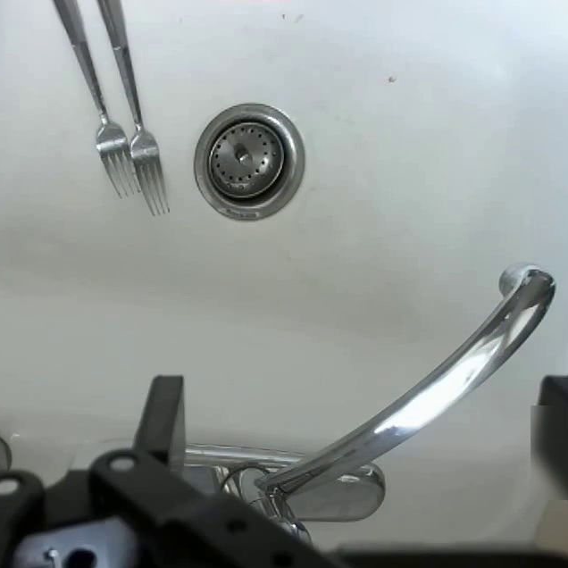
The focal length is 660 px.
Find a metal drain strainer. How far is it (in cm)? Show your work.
Position in the image: (247, 153)
Opposite edges: (247, 121), (247, 197)
Apparent span = 197 - 121 = 76 px
Real span ≈ 7.4 cm
Depth = focal length · real span / apparent span = 660 · 7.4 / 76 = 64.3 cm
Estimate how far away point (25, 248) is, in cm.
61.3
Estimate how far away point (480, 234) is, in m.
0.712
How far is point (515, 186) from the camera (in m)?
0.683
